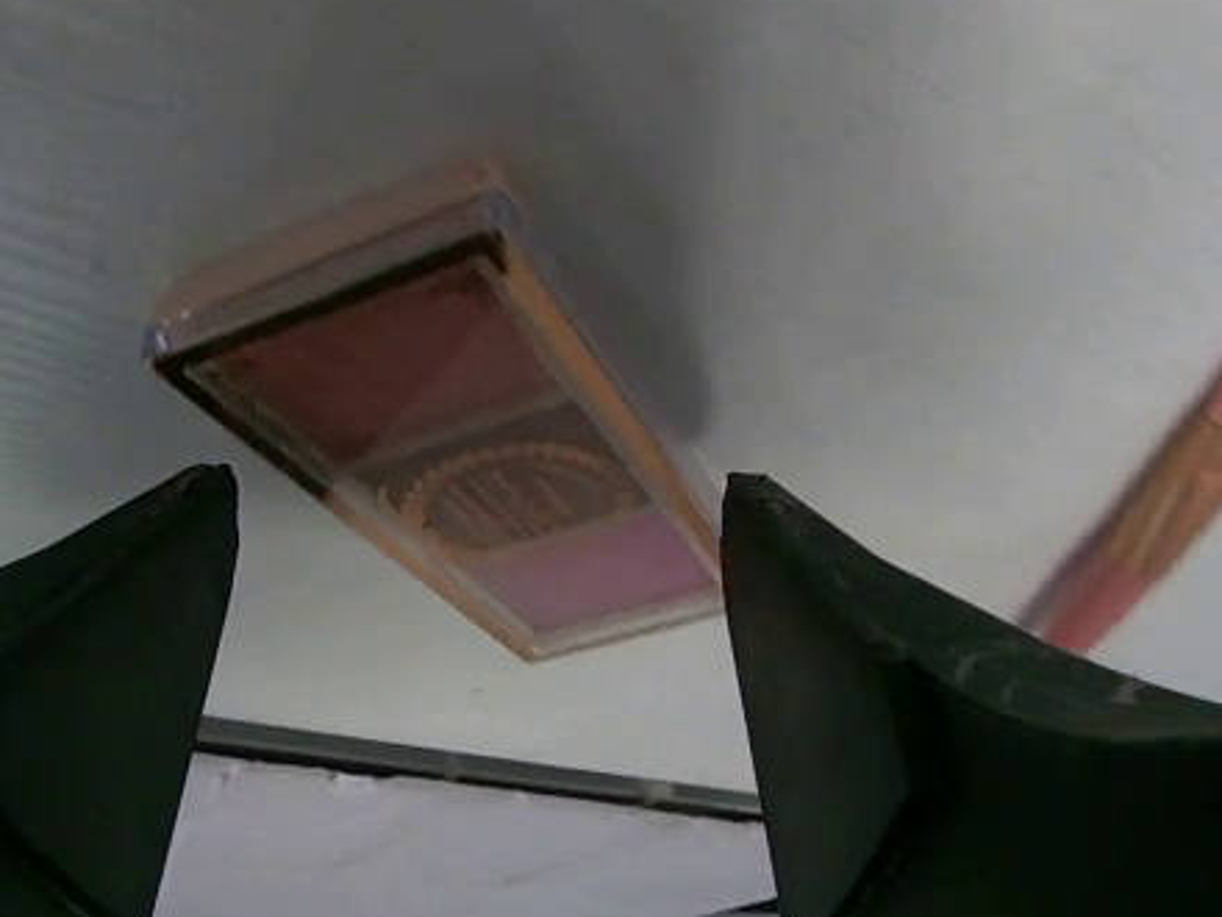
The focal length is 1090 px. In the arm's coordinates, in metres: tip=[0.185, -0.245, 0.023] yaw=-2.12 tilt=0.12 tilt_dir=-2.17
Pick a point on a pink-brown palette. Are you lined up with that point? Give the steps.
Pink-brown palette: pixel (437, 418)
Spot straight below the gripper: (469, 463)
Gap right in the picture ~ -0.005 m
Gap up in the picture ~ 0.011 m
Picture right, in the arm's axes = (cos(yaw), sin(yaw)) = (cos(-2.12), sin(-2.12)) = (-0.522, -0.853)
Picture up, in the arm's axes = (-sin(yaw), cos(yaw)) = (0.853, -0.522)
Move = gap right * picture right + gap up * picture up = -0.005 * (-0.522, -0.853) + 0.011 * (0.853, -0.522) = (0.012, -0.001) m
New position = tip + move = (0.185, -0.245) + (0.012, -0.001) = (0.197, -0.246) m
Length of the move = sqrt(0.012**2 + (-0.001)**2) = 0.012 m
Lined up (within 0.02 m)? 0.012 < 0.02, so yes
